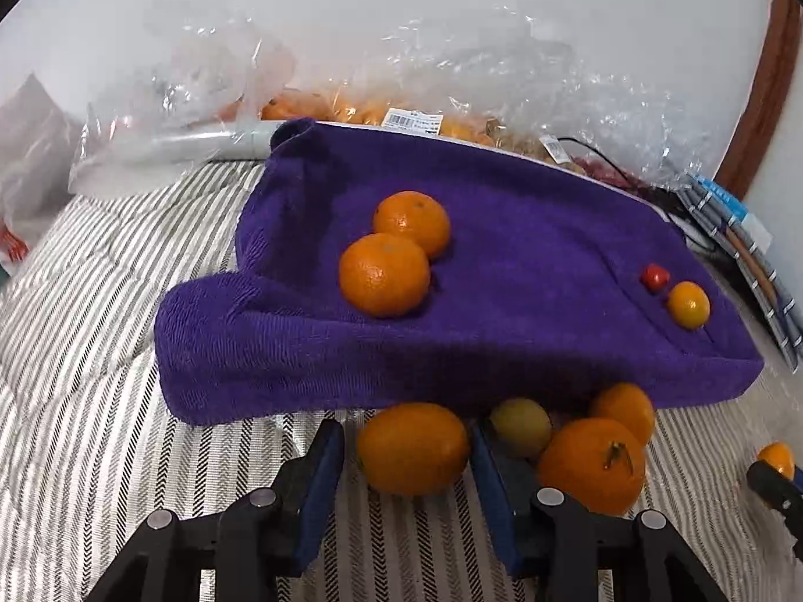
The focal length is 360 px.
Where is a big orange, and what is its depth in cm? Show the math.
Location: (411, 447)
Edge pixels: (358, 456), (468, 442)
Size in pixels = √((468 − 358)² + (456 − 442)²) = 111 px
Physical size ≈ 3.4 cm
Depth = focal length × physical size ÷ size in pixels = 360 × 3.4 ÷ 111 = 11.0 cm
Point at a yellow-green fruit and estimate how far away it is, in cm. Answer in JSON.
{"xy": [521, 423], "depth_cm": 12.3}
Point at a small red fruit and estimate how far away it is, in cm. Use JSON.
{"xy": [653, 277], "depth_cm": 22.1}
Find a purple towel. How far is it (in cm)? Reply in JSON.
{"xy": [537, 305], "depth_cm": 18.9}
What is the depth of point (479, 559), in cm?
10.6
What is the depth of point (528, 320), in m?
0.180
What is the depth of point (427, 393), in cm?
13.0
